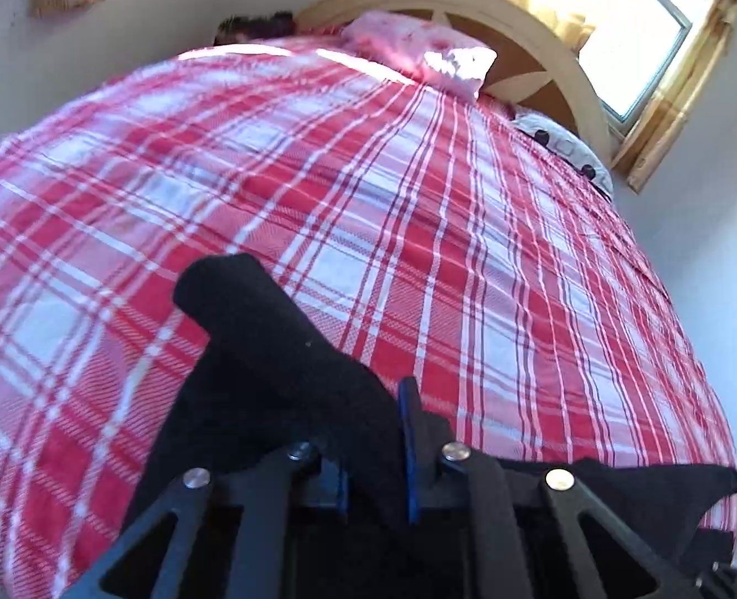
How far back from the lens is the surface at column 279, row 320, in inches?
4.6 in
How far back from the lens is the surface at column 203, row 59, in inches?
19.4 in
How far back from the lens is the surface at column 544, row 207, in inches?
24.4 in
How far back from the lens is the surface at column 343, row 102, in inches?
21.2 in
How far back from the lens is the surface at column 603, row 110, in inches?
48.6 in
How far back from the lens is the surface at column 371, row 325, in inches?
9.9 in
